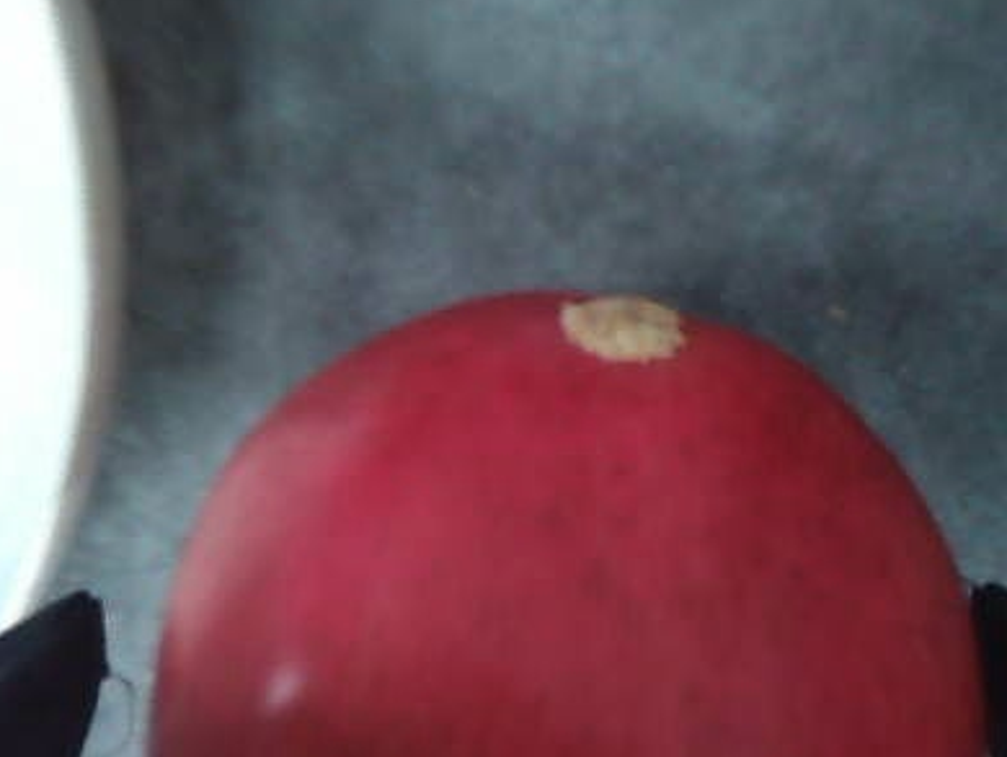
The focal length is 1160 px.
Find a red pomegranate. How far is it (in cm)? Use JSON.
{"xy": [569, 662], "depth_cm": 8.4}
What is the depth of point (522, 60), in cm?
14.5
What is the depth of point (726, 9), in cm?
13.7
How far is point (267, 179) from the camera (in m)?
0.157
